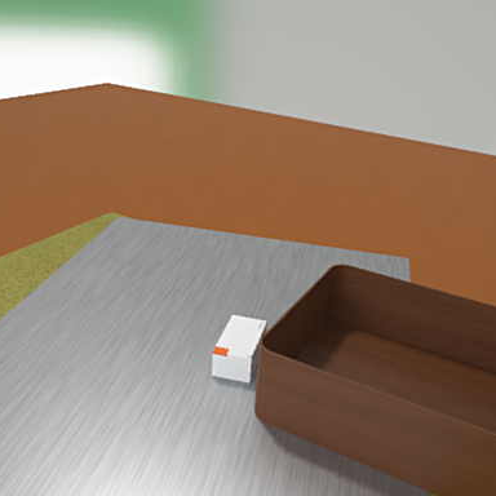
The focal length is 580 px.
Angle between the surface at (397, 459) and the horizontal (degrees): 90 degrees
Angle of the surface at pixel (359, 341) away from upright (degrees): 90 degrees
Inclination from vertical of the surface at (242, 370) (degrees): 0 degrees
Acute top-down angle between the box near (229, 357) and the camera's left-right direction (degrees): 76 degrees
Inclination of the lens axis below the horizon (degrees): 25 degrees
